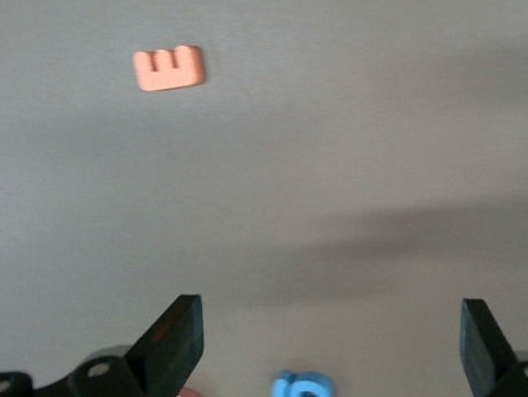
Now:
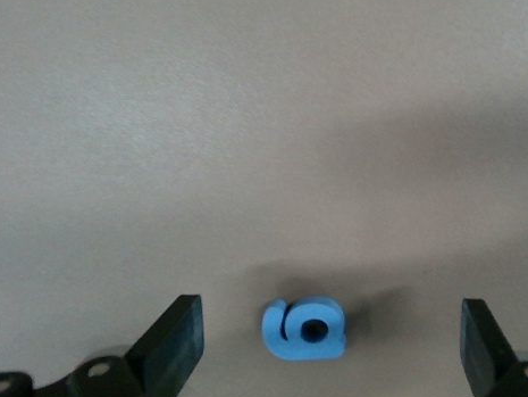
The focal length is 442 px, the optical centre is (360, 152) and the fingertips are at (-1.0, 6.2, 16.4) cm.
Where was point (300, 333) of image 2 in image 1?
out of view
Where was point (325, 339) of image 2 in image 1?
out of view
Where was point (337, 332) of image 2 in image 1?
out of view
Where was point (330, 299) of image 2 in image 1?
[323, 377]
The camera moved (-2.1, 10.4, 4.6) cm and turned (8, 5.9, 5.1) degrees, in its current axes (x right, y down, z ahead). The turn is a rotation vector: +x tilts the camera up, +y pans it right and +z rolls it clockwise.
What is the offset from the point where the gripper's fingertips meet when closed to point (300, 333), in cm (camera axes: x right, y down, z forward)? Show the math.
Same point in image 1: out of view, so can't triangulate
Depth ≈ 17.7 cm
Right of the camera = (x − centre x) × depth / focal length = (300 − 360) × 17.7 / 442 = -2.4 cm
Down from the camera = (y − centre y) × depth / focal length = (333 − 152) × 17.7 / 442 = 7.2 cm
From the fingertips = (right, down, depth) − fingertips = (-2.4, 7.2, 17.7) − (-1.0, 6.2, 16.4) = (-1.4, 1.0, 1.3) cm
Would the fingertips close on that exact spot? maybe
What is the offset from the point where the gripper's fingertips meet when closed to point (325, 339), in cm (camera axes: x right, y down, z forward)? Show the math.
Same point in image 1: out of view, so can't triangulate
Depth ≈ 17.7 cm
Right of the camera = (x − centre x) × depth / focal length = (325 − 360) × 17.7 / 442 = -1.4 cm
Down from the camera = (y − centre y) × depth / focal length = (339 − 152) × 17.7 / 442 = 7.5 cm
From the fingertips = (right, down, depth) − fingertips = (-1.4, 7.5, 17.7) − (-1.0, 6.2, 16.4) = (-0.4, 1.3, 1.3) cm
Would the fingertips close on that exact spot? maybe
